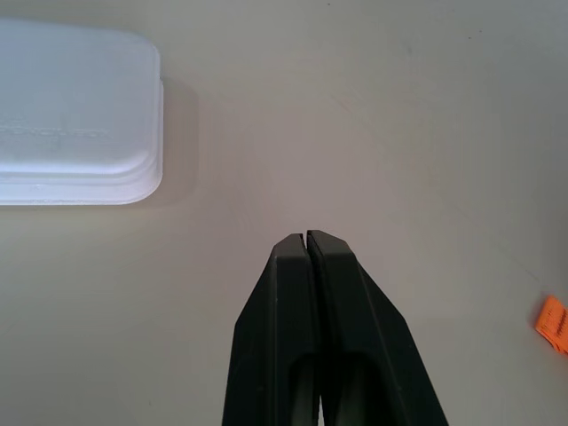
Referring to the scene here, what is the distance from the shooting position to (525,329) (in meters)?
0.17

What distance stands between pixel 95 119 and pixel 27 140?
23mm

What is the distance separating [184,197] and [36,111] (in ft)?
0.20

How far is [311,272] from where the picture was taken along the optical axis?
73 millimetres

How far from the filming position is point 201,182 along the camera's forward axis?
16.1 cm

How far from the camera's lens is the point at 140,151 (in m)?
0.13

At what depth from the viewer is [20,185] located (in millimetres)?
127

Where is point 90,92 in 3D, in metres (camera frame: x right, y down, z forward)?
(-0.073, -0.047, 0.135)

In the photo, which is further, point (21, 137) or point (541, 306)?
point (541, 306)

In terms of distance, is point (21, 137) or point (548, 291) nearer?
point (21, 137)

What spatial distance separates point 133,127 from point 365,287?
0.355 ft

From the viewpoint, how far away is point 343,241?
0.281 feet

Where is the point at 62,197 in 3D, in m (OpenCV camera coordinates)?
(-0.086, -0.006, 0.137)

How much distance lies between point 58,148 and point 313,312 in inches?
4.38

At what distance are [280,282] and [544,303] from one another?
181mm

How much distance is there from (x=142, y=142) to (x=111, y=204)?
0.109 ft

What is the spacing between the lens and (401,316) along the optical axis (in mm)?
66

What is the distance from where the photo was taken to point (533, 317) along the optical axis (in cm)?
17.6

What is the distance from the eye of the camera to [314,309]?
65mm

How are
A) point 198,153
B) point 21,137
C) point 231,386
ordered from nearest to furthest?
1. point 231,386
2. point 21,137
3. point 198,153

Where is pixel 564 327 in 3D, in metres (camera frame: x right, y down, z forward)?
(0.144, 0.058, 0.174)

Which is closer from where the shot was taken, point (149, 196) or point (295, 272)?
point (295, 272)

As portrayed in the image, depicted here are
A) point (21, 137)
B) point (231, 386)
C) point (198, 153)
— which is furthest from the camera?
point (198, 153)
